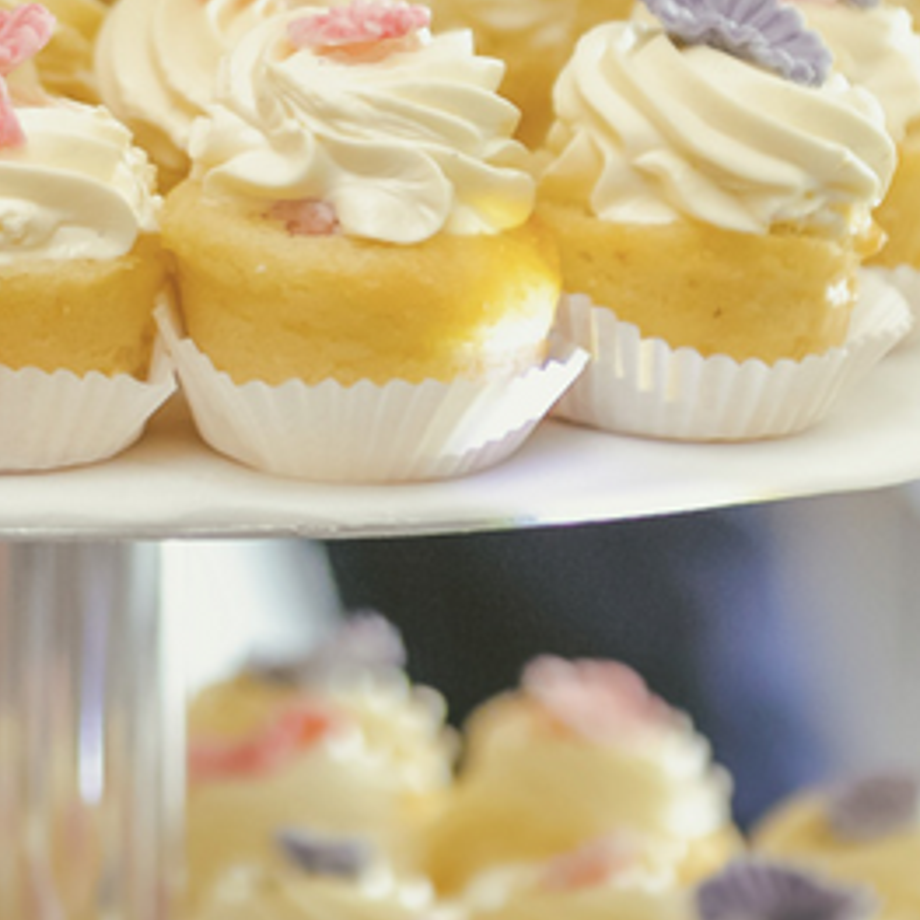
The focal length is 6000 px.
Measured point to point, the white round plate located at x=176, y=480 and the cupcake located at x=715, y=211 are 3 inches apart.
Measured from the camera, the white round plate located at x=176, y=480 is 30 inches away.
